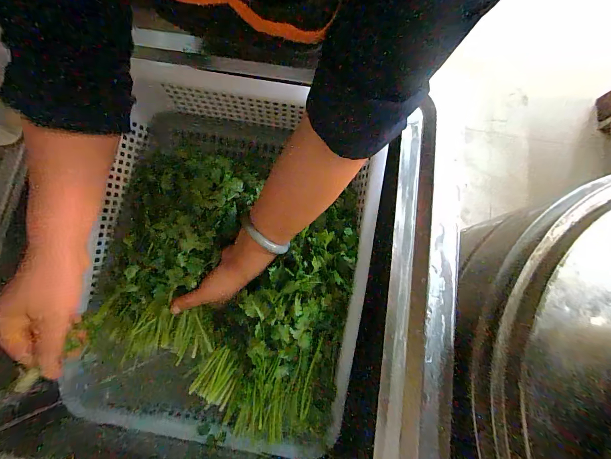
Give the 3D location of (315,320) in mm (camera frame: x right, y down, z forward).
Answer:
(12, 118, 404)

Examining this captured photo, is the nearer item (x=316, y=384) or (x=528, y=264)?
(x=528, y=264)

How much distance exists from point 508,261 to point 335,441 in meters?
0.299

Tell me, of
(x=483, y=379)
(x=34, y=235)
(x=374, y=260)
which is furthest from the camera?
(x=374, y=260)

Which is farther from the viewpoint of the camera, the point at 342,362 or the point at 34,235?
the point at 342,362

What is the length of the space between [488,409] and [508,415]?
0.016 m

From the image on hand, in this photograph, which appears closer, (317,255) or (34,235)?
(34,235)

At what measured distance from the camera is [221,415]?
15.70 inches

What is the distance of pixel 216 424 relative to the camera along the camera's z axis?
0.398 meters

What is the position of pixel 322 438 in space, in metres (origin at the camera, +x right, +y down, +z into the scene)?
(0.021, 0.264, 0.397)

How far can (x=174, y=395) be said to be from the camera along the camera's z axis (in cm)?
40.4

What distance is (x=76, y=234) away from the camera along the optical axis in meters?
0.296

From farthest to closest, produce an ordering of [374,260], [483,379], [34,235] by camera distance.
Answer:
[374,260] → [483,379] → [34,235]

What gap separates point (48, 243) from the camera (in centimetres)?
28.0

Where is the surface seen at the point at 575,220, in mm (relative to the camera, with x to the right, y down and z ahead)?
(282, -9, 342)

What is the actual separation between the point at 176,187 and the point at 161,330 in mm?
199

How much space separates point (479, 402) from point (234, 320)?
0.937 ft

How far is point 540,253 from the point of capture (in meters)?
0.331

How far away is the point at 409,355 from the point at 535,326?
4.76 inches

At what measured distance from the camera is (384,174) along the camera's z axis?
40.3cm

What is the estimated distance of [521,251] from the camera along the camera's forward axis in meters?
0.340

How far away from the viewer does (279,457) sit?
1.270 feet

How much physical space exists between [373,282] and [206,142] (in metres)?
0.331
